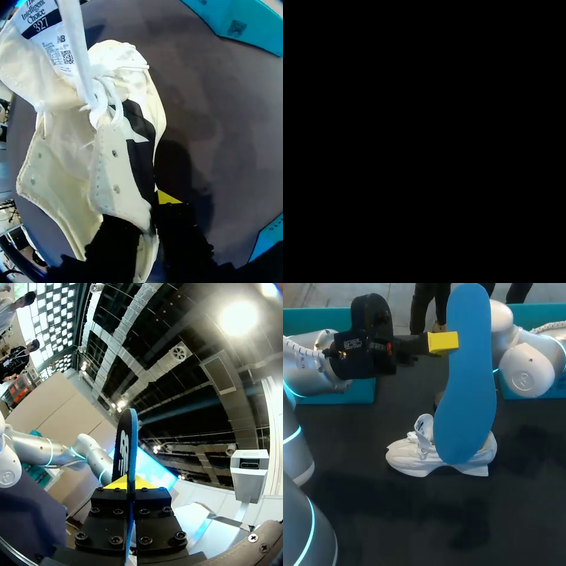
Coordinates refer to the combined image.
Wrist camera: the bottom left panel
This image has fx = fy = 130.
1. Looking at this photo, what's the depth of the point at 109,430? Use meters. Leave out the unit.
2.115
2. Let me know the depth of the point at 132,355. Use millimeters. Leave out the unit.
4475
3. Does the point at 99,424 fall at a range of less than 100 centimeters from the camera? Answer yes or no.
No.
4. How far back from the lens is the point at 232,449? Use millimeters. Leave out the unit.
4136
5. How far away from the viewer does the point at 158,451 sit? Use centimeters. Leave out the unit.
774.6
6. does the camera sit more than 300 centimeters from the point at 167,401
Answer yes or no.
Yes.
